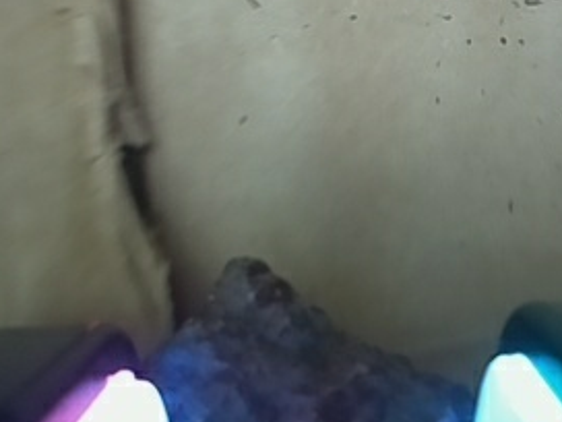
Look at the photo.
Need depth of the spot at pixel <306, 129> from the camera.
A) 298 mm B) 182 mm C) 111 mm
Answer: C
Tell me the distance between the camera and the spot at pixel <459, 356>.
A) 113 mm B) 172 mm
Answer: A
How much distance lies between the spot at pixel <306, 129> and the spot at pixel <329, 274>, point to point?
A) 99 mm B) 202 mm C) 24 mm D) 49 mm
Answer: C
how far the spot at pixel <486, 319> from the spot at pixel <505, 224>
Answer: 16 mm
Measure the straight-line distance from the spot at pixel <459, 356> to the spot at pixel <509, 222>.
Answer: 23 mm
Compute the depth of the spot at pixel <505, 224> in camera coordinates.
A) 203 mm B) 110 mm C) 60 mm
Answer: B
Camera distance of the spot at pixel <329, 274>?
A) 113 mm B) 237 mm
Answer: A
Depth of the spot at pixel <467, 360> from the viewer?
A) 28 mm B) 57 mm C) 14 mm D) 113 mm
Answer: D
